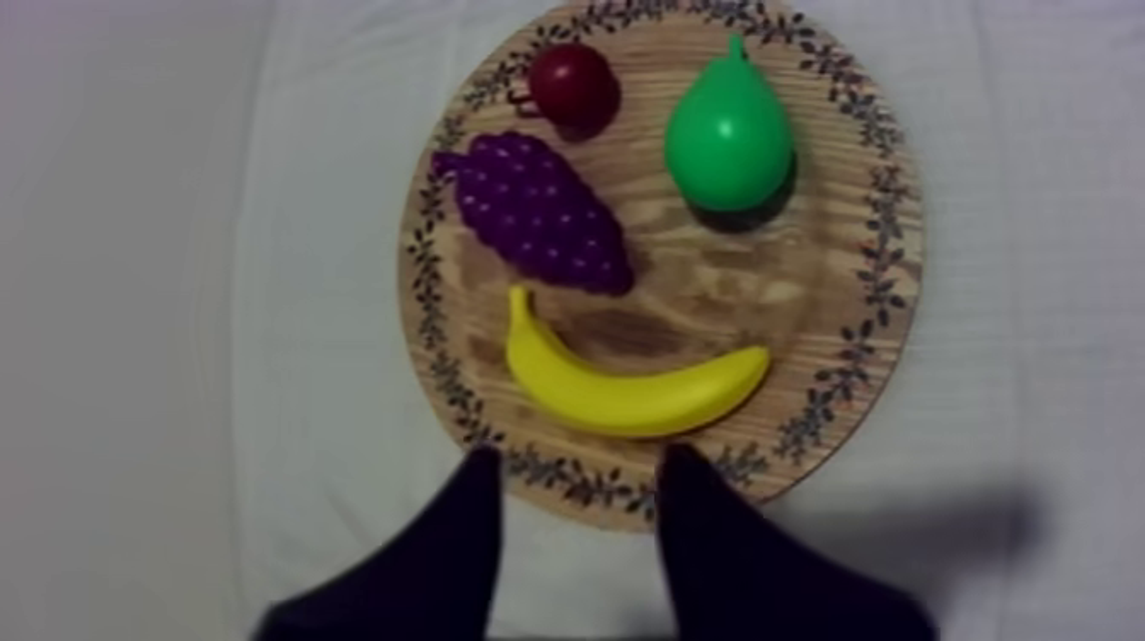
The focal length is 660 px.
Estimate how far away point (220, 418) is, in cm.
53.0
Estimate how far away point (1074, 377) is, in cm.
26.1
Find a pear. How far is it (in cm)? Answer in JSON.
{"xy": [731, 142], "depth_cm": 29.6}
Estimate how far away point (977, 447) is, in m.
0.284
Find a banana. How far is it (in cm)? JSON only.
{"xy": [631, 394], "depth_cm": 33.4}
